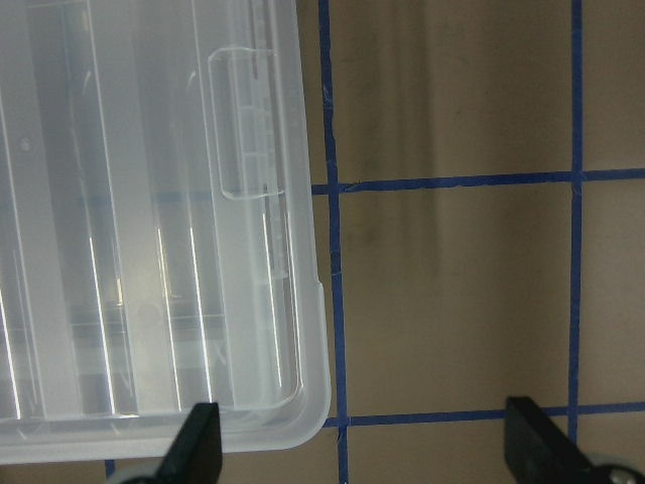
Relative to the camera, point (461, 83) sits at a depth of 44.0cm.
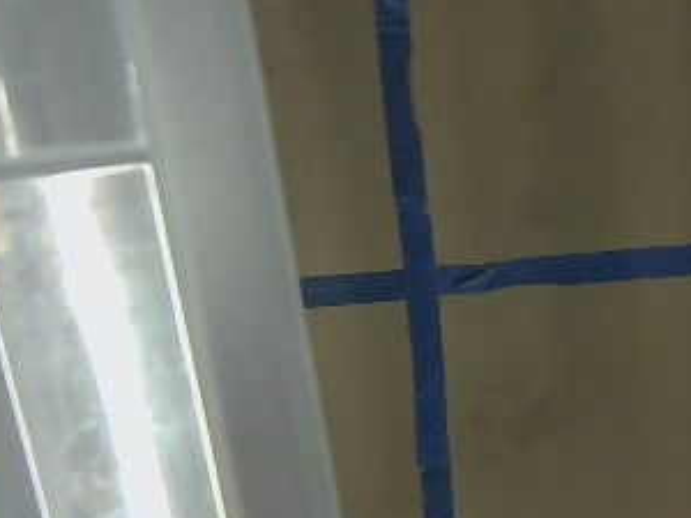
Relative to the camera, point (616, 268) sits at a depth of 31.6cm.
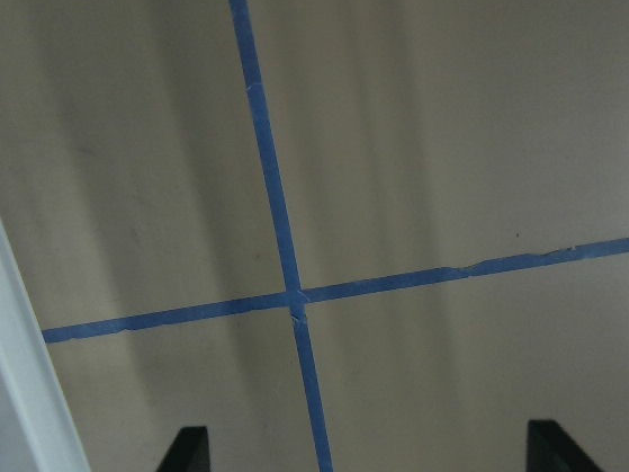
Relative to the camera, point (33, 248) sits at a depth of 33.4cm.
